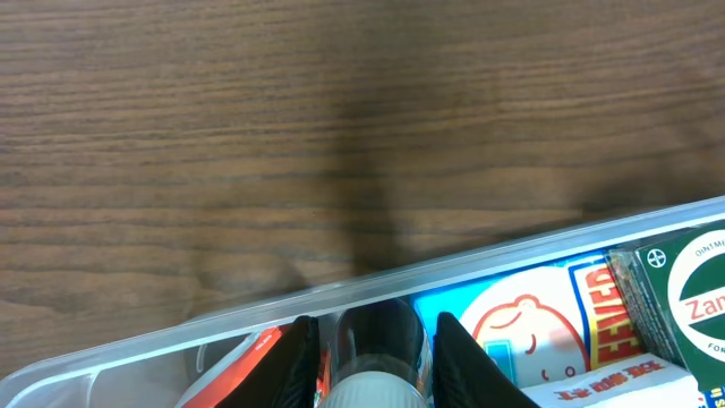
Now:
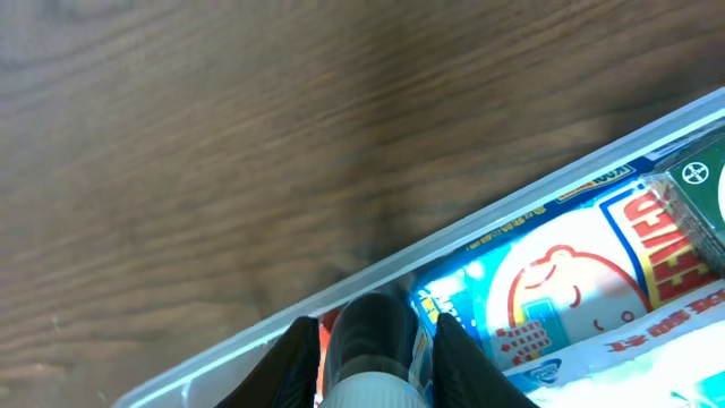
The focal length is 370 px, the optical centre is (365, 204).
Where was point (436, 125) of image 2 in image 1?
[320, 174]
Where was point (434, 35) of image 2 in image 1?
[340, 92]
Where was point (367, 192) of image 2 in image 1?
[235, 220]
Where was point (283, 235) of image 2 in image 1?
[130, 242]
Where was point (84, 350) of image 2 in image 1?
out of view
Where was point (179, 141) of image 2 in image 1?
[33, 105]
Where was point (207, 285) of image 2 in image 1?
[14, 278]
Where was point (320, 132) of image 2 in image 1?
[203, 146]
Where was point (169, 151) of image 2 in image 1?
[15, 112]
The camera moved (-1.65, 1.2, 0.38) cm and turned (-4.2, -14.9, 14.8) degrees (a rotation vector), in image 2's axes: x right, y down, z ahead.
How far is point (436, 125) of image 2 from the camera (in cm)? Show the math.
Match in image 1: (320, 174)
Lens distortion: small
With the camera's turn undone = (320, 174) rotated by (4.2, 14.9, -14.8) degrees = (406, 147)
Parallax in x = 406 − 436 = -30 px
Pixels from centre = 406 − 365 = 41 px
Depth = (focal length × move right − pixels from centre × move ahead) / parallax = (370 × (-1.65) − 41 × 0.38) / (-30) = (-610.5 − 15.58) / (-30) = -626.08 / (-30) = 20.9 cm
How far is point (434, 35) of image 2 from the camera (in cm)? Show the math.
Match in image 1: (340, 92)
Lens distortion: small
With the camera's turn undone = (340, 92) rotated by (4.2, 14.9, -14.8) degrees = (404, 59)
Parallax in x = 404 − 434 = -30 px
Pixels from centre = 404 − 365 = 39 px
Depth = (focal length × move right − pixels from centre × move ahead) / parallax = (370 × (-1.65) − 39 × 0.38) / (-30) = (-610.5 − 14.82) / (-30) = -625.32 / (-30) = 20.8 cm
